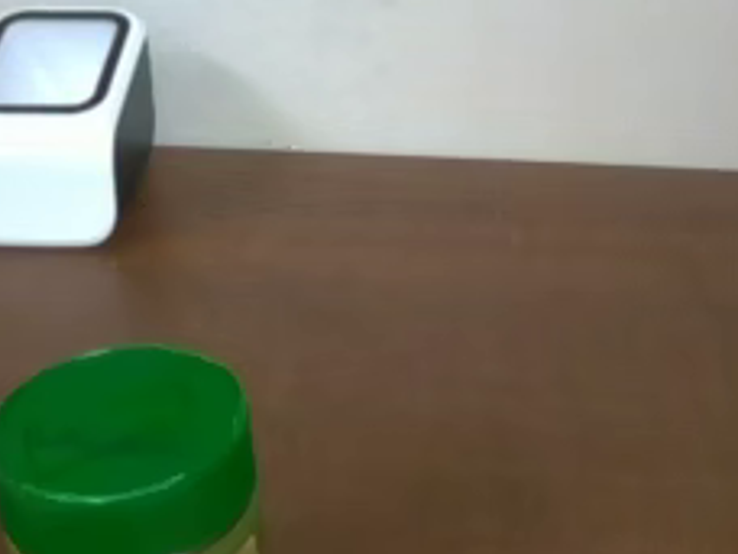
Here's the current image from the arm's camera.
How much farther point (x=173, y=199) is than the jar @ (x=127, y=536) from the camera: 33.8cm.
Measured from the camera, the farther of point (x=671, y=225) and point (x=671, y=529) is point (x=671, y=225).
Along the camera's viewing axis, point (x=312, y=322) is 47.3cm out.
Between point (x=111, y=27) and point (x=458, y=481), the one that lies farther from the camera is point (x=111, y=27).
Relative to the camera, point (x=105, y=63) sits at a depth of 55.0cm.
